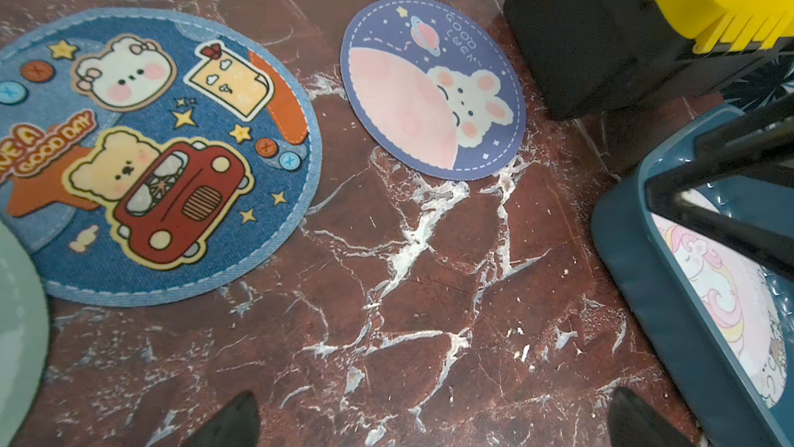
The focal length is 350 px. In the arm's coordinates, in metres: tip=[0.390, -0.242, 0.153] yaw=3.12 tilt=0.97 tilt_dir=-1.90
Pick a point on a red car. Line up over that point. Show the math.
Red car: at (173, 208)
Where the gripper would land: (340, 389)
Error right in the picture ≈ -0.105 m
Error up in the picture ≈ 0.088 m
Picture right, in the arm's axes = (cos(yaw), sin(yaw)) = (cos(3.12), sin(3.12)) = (-1.000, 0.022)
Picture up, in the arm's axes = (-sin(yaw), cos(yaw)) = (-0.022, -1.000)
Move = error right * picture right + error up * picture up = -0.105 * (-1.000, 0.022) + 0.088 * (-0.022, -1.000) = (0.103, -0.090) m
Target = tip + move = (0.390, -0.242) + (0.103, -0.090) = (0.493, -0.332) m
Distance to move = sqrt(0.103^2 + (-0.090)^2) = 0.137 m
Lined up to begin with (within 0.02 m)? 0.137 >= 0.02, so no
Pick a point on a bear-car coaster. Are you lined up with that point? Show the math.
Bear-car coaster: at (131, 137)
Where the gripper would land: (340, 389)
Error right in the picture ≈ -0.135 m
Error up in the picture ≈ 0.124 m
Picture right, in the arm's axes = (cos(yaw), sin(yaw)) = (cos(3.12), sin(3.12)) = (-1.000, 0.022)
Picture up, in the arm's axes = (-sin(yaw), cos(yaw)) = (-0.022, -1.000)
Move = error right * picture right + error up * picture up = -0.135 * (-1.000, 0.022) + 0.124 * (-0.022, -1.000) = (0.132, -0.127) m
Target = tip + move = (0.390, -0.242) + (0.132, -0.127) = (0.522, -0.369) m
Distance to move = sqrt(0.132^2 + (-0.127)^2) = 0.183 m
Lined up (within 0.02 m)? 0.183 >= 0.02, so no
